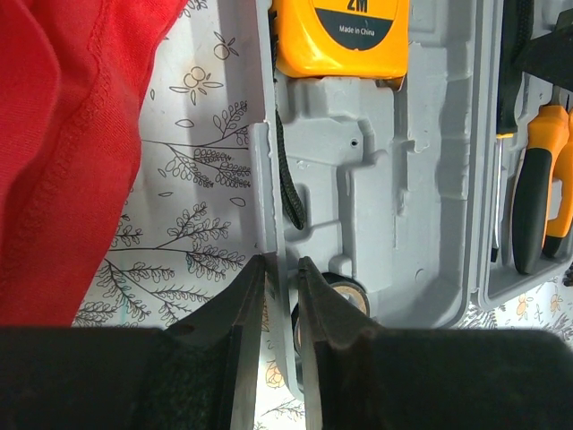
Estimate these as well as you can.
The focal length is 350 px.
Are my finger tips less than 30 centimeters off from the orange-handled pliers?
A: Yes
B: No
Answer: A: Yes
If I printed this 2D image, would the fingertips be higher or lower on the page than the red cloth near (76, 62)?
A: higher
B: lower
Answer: B: lower
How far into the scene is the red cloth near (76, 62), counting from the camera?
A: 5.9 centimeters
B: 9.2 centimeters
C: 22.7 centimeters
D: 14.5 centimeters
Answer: B: 9.2 centimeters
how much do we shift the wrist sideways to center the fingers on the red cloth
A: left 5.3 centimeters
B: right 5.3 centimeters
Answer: A: left 5.3 centimeters
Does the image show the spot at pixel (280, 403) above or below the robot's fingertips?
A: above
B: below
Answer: B: below
